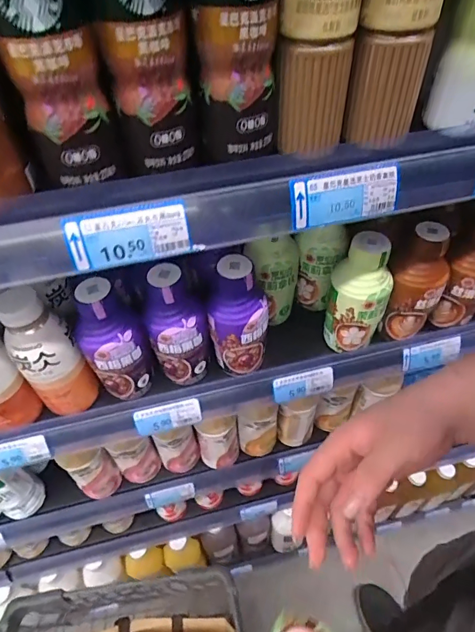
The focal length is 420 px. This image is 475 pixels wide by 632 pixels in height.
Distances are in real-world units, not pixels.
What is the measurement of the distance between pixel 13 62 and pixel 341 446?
340mm

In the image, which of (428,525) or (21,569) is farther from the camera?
(428,525)

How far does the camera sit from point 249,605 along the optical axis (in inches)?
44.80

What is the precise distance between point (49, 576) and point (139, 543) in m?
0.214

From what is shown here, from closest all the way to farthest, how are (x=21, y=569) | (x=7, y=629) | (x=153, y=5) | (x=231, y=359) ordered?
(x=153, y=5) → (x=231, y=359) → (x=7, y=629) → (x=21, y=569)

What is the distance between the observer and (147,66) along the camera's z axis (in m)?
0.241

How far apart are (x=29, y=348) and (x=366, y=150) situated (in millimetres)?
343

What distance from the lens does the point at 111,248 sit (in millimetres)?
296

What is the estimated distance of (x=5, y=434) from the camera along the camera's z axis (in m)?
0.472

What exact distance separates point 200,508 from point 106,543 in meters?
0.206

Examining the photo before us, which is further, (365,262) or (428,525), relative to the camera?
(428,525)

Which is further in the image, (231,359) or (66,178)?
(231,359)

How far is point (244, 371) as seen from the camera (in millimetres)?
498

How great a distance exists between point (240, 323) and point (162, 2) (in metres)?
0.273

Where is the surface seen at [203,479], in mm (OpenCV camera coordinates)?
(-58, 277, 711)

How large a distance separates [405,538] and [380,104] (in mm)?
1267

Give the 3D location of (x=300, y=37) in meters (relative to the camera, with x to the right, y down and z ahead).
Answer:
(0.038, -0.170, 0.255)

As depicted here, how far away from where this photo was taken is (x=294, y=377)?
518 millimetres

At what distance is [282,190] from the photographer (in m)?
0.306

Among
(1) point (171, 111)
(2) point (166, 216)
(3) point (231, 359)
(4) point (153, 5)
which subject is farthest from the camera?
(3) point (231, 359)

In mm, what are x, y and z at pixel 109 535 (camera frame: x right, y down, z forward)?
(-266, 459, 874)

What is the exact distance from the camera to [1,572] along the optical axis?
0.842 m

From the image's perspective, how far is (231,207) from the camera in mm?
310
